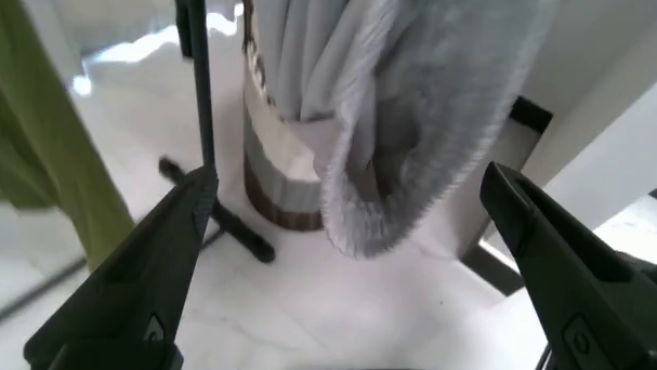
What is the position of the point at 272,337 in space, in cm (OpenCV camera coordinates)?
(-11.7, 31.8, 73.2)

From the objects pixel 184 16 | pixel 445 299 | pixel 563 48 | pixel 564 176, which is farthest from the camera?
pixel 563 48

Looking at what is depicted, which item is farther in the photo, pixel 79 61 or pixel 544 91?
pixel 544 91

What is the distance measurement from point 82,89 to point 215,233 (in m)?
0.646

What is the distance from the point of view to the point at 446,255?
3.057ft

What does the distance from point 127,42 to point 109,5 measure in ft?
0.447

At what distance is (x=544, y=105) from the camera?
4.344 ft

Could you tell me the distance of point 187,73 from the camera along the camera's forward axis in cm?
116.4

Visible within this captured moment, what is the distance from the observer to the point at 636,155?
0.572 metres

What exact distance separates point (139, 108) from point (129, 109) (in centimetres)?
2.7

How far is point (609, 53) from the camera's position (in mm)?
1097

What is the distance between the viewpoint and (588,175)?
0.633 meters

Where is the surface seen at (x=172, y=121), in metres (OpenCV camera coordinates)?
(-0.456, -0.185, 1.019)

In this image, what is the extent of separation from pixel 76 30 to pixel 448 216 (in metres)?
1.253

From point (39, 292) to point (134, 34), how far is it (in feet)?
2.998

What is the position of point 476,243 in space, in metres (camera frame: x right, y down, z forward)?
(0.385, 0.153, 0.918)

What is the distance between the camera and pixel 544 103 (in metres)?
1.320

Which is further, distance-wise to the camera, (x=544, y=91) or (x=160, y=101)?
(x=544, y=91)

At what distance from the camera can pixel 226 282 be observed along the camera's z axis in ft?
2.560

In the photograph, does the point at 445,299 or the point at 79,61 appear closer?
the point at 445,299

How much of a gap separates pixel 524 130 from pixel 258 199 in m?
1.089

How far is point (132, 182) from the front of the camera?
2.847 feet

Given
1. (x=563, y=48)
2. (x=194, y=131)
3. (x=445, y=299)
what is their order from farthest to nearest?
1. (x=563, y=48)
2. (x=194, y=131)
3. (x=445, y=299)
